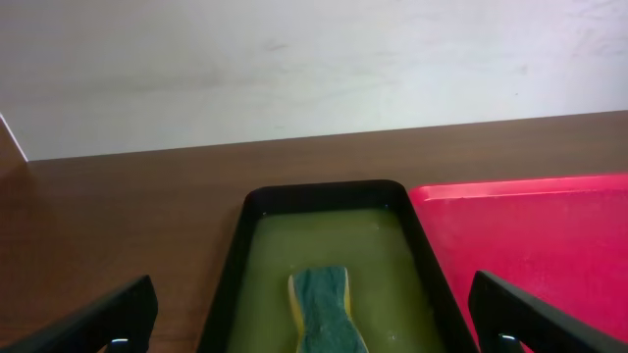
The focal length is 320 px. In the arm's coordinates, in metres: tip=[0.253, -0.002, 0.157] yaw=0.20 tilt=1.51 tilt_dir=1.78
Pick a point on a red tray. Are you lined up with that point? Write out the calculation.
Red tray: at (537, 230)
Where the gripper would land if it went straight down: below the image
Gap right in the image ≈ 0.237 m
Gap up in the image ≈ 0.211 m
Image right, in the arm's axes = (cos(yaw), sin(yaw)) = (cos(0.20), sin(0.20)) = (0.980, 0.199)
Image up, in the arm's axes = (-sin(yaw), cos(yaw)) = (-0.199, 0.980)
Move = gap right * image right + gap up * image up = 0.237 * (0.980, 0.199) + 0.211 * (-0.199, 0.980) = (0.190, 0.254) m
New position = tip + move = (0.253, -0.002) + (0.190, 0.254) = (0.443, 0.252) m
Length of the move = sqrt(0.190^2 + 0.254^2) = 0.317 m
Lined up (within 0.02 m)? 0.317 >= 0.02, so no
